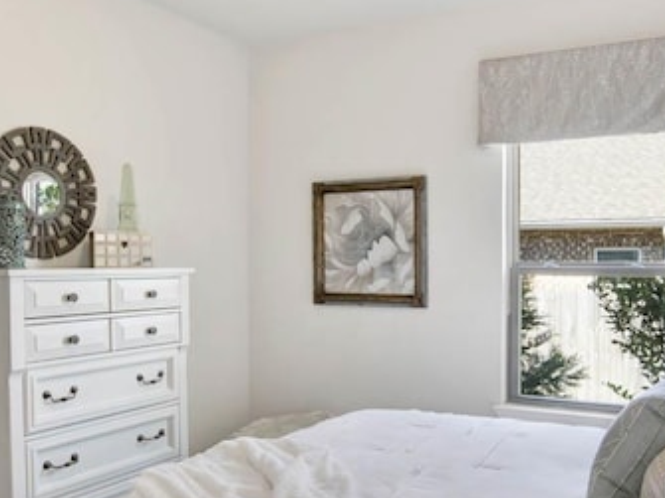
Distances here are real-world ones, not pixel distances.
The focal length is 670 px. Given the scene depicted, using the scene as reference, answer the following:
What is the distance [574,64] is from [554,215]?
76cm

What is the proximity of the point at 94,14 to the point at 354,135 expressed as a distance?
1483 millimetres

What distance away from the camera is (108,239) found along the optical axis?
10.3 ft

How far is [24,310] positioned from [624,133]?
9.05 feet

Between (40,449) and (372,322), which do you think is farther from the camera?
(372,322)

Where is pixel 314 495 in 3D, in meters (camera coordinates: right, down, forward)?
(-0.04, 0.57, 1.54)

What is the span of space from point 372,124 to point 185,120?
105 centimetres

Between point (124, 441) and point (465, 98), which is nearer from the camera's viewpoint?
point (124, 441)

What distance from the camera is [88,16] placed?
3.36 m

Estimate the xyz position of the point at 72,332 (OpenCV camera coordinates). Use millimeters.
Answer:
(-1009, 330, 2689)

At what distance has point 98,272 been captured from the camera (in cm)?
280

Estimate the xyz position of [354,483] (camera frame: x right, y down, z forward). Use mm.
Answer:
(61, 630, 1783)

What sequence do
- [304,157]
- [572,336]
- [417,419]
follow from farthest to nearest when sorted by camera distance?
[304,157]
[572,336]
[417,419]

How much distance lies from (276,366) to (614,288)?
2039mm

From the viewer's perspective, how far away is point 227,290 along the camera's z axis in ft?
13.5

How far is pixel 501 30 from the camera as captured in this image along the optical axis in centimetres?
358

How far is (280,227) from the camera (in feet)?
13.8

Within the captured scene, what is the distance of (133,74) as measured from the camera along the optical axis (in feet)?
11.8

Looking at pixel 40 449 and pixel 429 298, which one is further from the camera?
pixel 429 298

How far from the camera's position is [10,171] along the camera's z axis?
2.99 meters

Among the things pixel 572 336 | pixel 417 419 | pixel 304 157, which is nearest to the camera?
pixel 417 419

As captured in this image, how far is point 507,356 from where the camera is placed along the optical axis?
3.56 m

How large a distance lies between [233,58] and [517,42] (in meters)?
1.72
